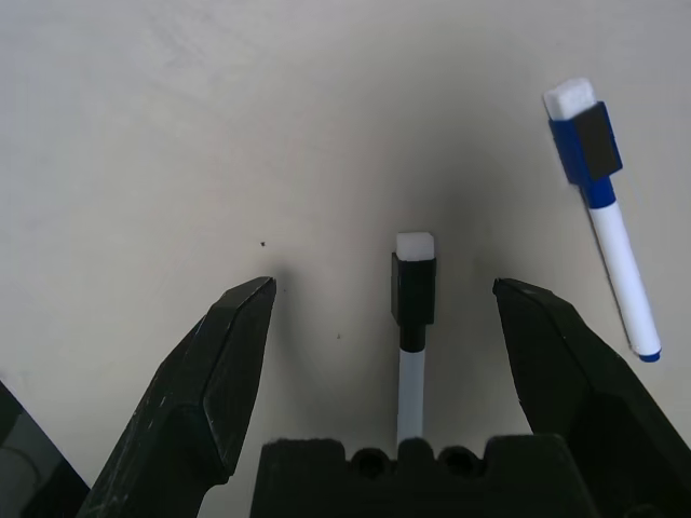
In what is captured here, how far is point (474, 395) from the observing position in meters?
0.16

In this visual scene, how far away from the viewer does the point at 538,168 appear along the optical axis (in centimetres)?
13.6

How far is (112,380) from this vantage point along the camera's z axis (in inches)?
5.52

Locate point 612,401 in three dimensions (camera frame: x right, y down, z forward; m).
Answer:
(0.049, 0.026, 0.075)

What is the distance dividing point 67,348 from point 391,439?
11.8cm

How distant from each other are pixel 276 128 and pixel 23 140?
2.70 inches

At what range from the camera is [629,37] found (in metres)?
0.13

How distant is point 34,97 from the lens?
11.2 cm

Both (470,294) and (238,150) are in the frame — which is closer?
(238,150)

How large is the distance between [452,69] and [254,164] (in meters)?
0.06

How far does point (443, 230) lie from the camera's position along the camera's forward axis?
13.9cm

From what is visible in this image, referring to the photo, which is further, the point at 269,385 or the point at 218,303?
the point at 269,385

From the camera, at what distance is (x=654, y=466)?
6.6 cm

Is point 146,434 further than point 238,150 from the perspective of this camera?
No

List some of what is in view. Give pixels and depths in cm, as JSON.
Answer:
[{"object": "black cap", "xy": [412, 296], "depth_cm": 13.4}, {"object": "blue cap", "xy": [599, 191], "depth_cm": 13.4}]

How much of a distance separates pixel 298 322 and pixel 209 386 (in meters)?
0.07

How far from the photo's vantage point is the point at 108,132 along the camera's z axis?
11.7cm

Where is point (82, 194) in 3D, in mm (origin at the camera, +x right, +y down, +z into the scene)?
(-73, -18, 121)
